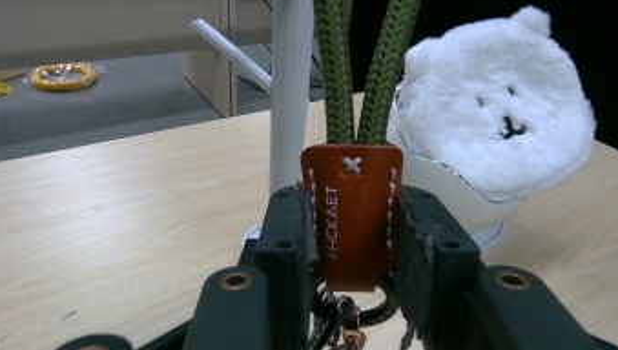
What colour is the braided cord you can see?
The braided cord is green.

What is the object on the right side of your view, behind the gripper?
It is a fluffy plush toy with a small face.

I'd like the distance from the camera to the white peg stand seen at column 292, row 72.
~20.1 cm

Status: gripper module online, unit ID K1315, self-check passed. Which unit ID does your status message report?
K1315

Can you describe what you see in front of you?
A dark gripper is holding a leather tag attached to a braided cord above a light wooden table, with a white post and a fluffy plush face behind it.

